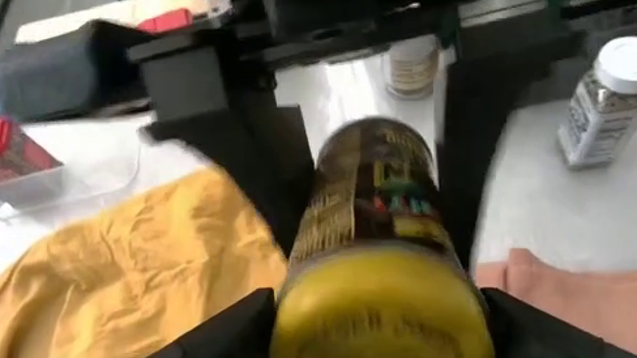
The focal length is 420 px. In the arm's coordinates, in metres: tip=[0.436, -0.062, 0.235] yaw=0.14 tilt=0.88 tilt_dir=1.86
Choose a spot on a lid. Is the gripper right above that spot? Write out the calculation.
Lid: at (377, 329)
Spot straight below the gripper: (381, 310)
Gap right in the image ≈ 0.001 m
Gap up in the image ≈ -0.012 m
Image right, in the arm's axes = (cos(yaw), sin(yaw)) = (cos(0.14), sin(0.14)) = (0.990, 0.140)
Image up, in the arm's axes = (-sin(yaw), cos(yaw)) = (-0.140, 0.990)
Move = gap right × image right + gap up × image up = 0.001 × (0.990, 0.140) + (-0.012) × (-0.140, 0.990) = (0.003, -0.012) m
New position = tip + move = (0.436, -0.062) + (0.003, -0.012) = (0.439, -0.074) m
Length of the move = √(0.003² + (-0.012)²) = 0.012 m
Lined up (within 0.02 m)? 0.012 < 0.02, so yes
